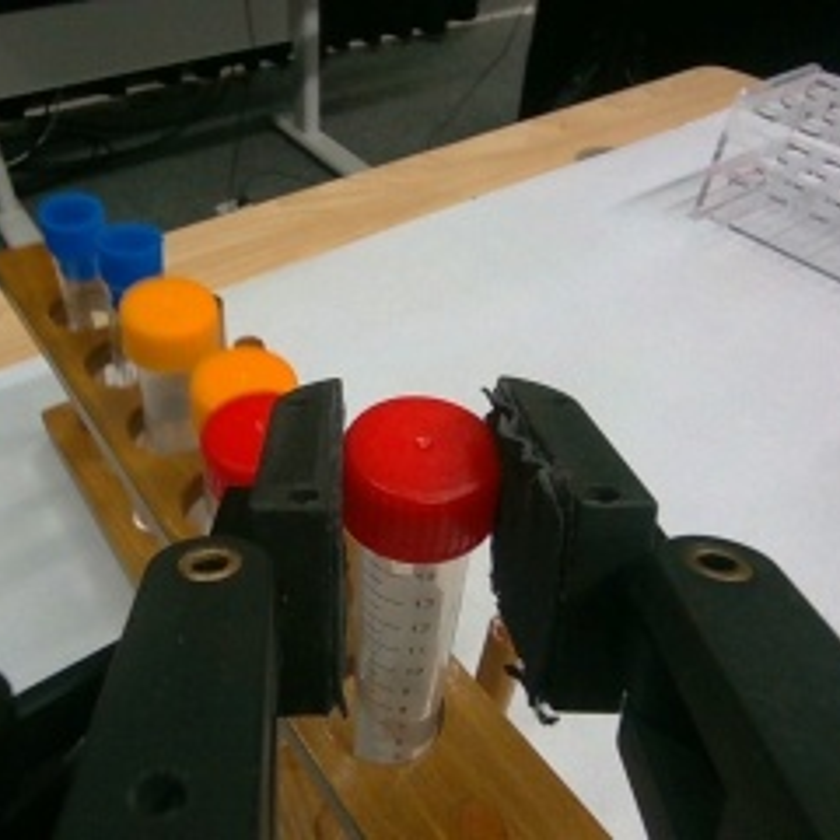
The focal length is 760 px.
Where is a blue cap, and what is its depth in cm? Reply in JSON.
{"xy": [71, 211], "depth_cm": 20.3}
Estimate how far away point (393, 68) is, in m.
2.324
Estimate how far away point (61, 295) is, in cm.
23.4
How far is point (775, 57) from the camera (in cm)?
122.5
